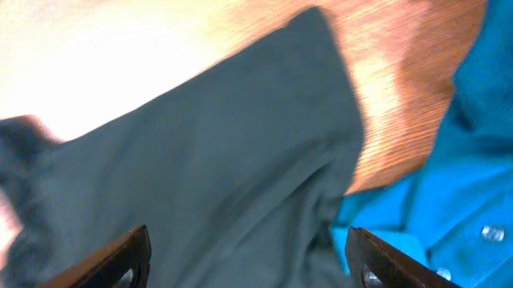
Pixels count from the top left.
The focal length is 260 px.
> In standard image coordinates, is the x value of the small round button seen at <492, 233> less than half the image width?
no
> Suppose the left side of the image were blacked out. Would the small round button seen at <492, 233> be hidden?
no
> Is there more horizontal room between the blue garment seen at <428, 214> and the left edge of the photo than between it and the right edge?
yes
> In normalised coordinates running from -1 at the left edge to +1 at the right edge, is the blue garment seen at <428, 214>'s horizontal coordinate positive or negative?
positive
